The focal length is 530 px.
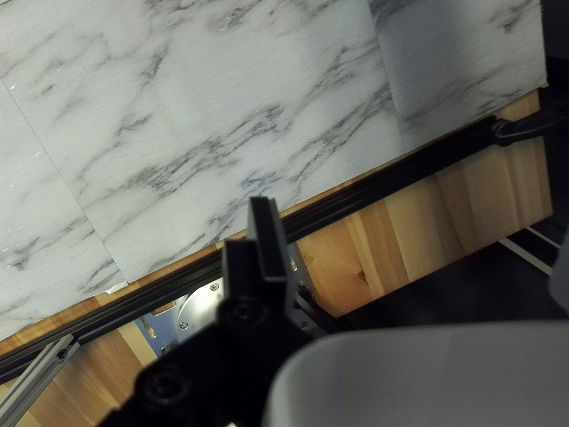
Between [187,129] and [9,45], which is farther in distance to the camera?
[187,129]

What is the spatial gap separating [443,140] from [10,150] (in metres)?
0.415

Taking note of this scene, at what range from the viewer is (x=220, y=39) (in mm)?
439

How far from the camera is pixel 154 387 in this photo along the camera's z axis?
0.303 feet

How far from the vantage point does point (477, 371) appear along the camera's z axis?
0.257 ft

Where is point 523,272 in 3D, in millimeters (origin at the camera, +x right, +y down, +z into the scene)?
(391, 98, 955)

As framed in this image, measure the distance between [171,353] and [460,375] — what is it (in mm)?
51

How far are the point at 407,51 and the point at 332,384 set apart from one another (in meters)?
0.472

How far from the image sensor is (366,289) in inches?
24.65

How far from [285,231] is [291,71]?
0.159 metres

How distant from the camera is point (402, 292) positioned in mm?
649

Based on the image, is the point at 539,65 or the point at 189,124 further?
the point at 539,65

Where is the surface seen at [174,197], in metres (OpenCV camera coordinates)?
(-0.104, -0.015, 0.490)

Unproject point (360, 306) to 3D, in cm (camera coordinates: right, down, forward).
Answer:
(8.6, 10.7, 63.6)

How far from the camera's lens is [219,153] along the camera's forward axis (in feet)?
1.592

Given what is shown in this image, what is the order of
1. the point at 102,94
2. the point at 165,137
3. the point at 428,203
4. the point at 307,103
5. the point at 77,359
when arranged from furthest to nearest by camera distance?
the point at 428,203, the point at 77,359, the point at 307,103, the point at 165,137, the point at 102,94

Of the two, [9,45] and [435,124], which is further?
[435,124]

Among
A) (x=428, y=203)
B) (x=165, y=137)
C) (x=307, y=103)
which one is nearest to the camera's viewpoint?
(x=165, y=137)

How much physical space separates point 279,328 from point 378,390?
3.1cm

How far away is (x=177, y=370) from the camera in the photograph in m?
0.096

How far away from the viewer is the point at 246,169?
50.2 cm

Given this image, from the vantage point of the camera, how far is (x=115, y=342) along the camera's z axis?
550 mm

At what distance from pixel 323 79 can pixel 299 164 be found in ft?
0.270
